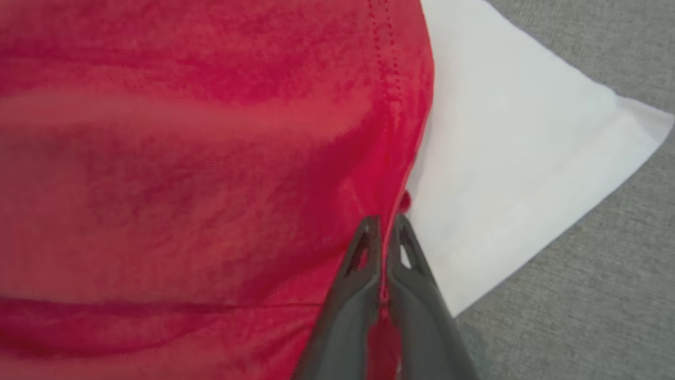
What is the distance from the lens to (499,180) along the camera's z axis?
0.115 meters

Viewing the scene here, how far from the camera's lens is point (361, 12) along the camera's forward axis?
12.1 centimetres

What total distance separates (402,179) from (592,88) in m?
0.080

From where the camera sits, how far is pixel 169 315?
0.371ft

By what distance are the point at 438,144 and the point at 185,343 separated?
108 millimetres

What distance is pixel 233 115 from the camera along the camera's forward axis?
121 millimetres

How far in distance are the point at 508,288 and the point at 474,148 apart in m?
0.049

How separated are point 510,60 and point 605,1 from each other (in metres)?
0.052

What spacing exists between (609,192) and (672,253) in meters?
0.026

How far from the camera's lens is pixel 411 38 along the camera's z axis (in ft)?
0.393

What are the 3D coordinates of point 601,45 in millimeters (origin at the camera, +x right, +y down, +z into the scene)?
(103, -57, 124)

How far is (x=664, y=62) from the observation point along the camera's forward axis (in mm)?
117

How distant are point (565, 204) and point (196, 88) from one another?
135 mm

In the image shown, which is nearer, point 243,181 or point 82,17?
point 243,181

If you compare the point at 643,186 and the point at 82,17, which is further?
the point at 82,17

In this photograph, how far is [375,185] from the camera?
116 mm

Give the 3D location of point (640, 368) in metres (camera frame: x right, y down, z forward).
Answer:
(0.089, 0.053, 0.090)

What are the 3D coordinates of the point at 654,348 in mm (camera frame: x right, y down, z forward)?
(94, 48, 90)

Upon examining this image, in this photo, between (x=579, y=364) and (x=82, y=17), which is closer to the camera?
(x=579, y=364)

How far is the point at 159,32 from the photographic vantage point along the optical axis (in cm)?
13.0

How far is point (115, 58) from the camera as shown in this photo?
0.433 ft
